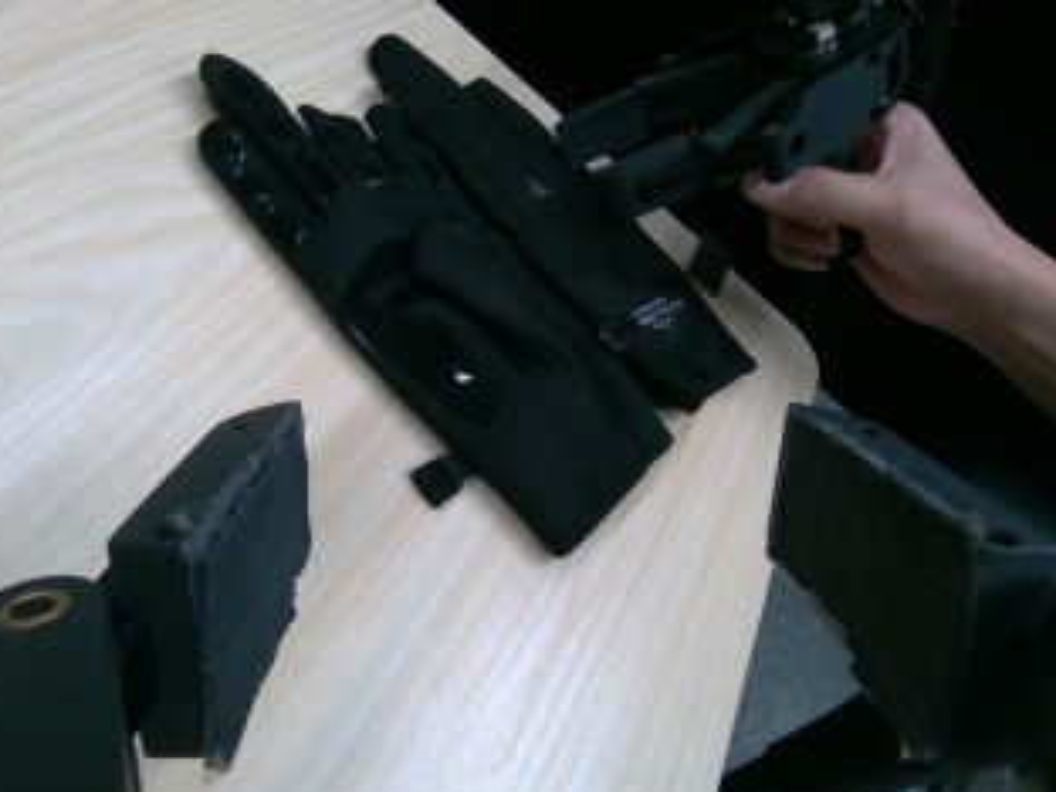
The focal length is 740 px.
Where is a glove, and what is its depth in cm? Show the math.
Pixel: (445, 313)
Opposite edges: (202, 65), (600, 517)
Size in the image = √((600 - 202)² + (517 - 65)²) = 602 px
Real size ≈ 21.0 cm
Distance from the camera = focal length × real size / size in the image = 740 × 21.0 / 602 = 25.8 cm
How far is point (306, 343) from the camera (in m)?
0.24
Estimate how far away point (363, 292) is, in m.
0.24
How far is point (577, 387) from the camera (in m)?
0.26
